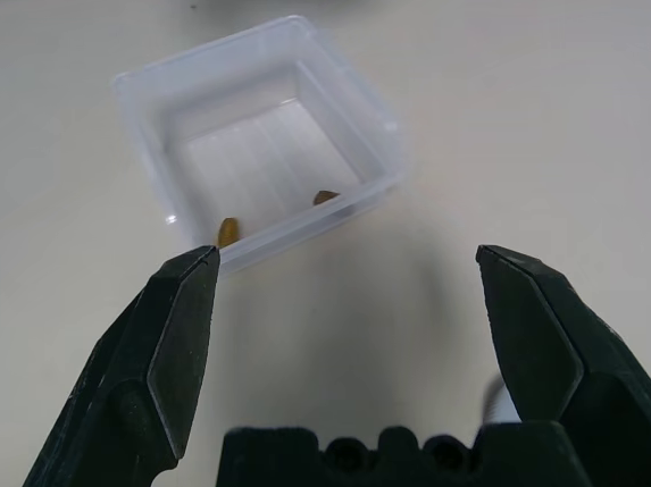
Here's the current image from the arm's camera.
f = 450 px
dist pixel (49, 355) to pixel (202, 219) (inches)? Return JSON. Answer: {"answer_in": 3.5}
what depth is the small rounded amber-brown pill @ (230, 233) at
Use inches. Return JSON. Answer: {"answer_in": 8.3}
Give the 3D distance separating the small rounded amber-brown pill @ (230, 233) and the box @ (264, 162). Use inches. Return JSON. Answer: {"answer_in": 1.9}
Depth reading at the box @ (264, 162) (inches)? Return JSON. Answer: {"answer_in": 9.4}
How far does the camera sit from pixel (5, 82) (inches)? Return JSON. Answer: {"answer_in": 11.5}
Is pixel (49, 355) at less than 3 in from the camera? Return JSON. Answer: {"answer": false}
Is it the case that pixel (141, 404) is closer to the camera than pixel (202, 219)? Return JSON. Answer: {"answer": true}
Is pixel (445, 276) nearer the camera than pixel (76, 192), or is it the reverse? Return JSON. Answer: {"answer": "pixel (445, 276)"}
